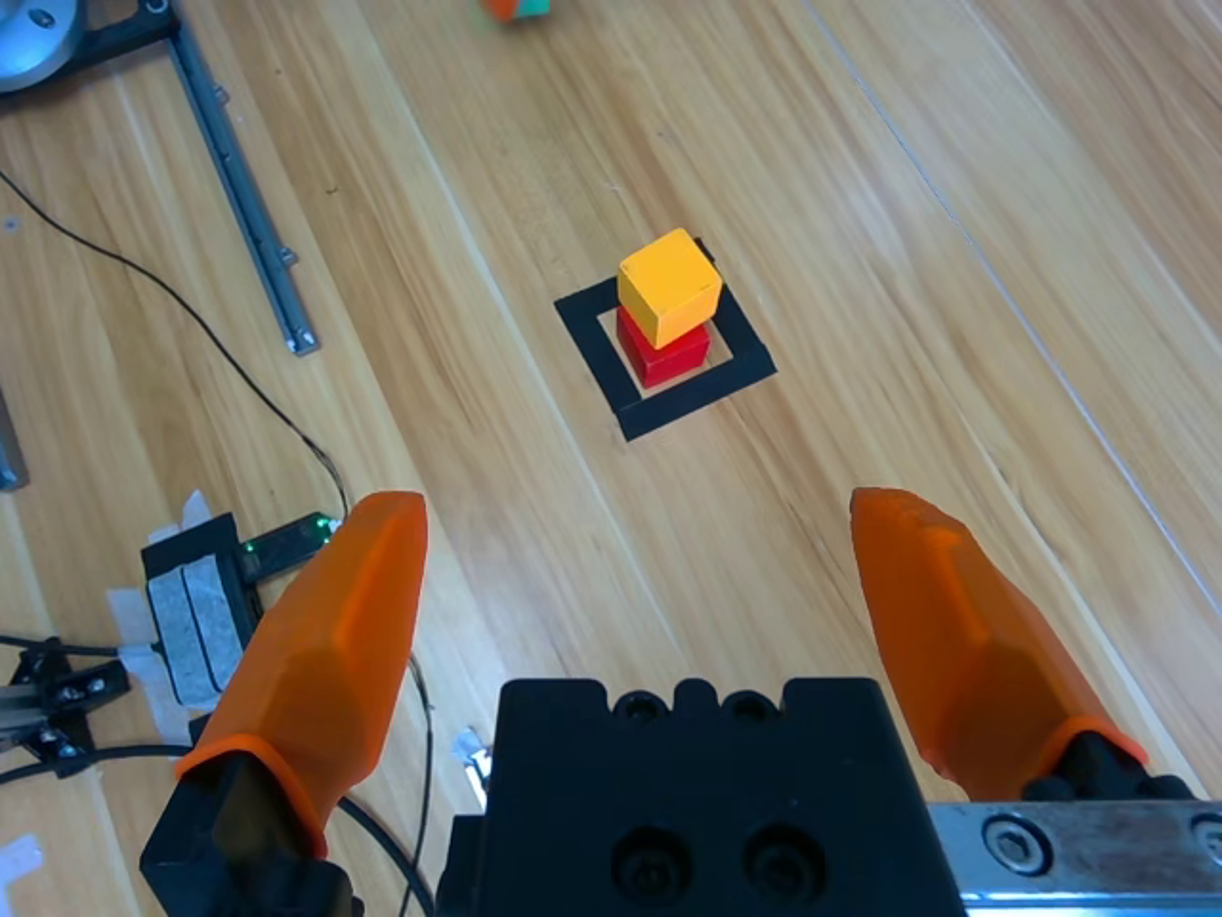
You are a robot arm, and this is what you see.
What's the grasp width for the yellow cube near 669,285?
roughly 5.0cm
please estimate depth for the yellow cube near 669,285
roughly 38.2cm
